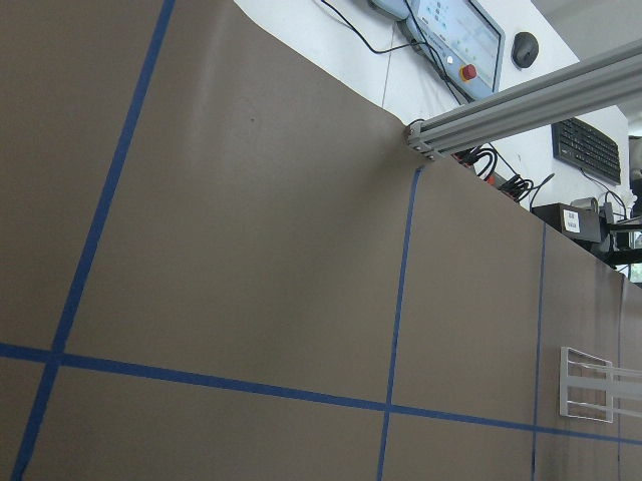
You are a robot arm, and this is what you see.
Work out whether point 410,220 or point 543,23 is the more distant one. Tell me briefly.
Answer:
Point 543,23, by depth.
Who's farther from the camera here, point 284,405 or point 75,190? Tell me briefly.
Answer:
Point 284,405 is farther.
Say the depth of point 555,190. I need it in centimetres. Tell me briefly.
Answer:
Point 555,190 sits about 123.2 cm away.
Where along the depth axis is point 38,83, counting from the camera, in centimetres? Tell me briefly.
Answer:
Somewhere near 39.2 cm.
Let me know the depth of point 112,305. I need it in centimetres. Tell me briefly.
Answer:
41.1 cm.
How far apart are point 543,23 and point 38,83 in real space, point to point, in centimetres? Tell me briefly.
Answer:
Somewhere around 133.1 cm.
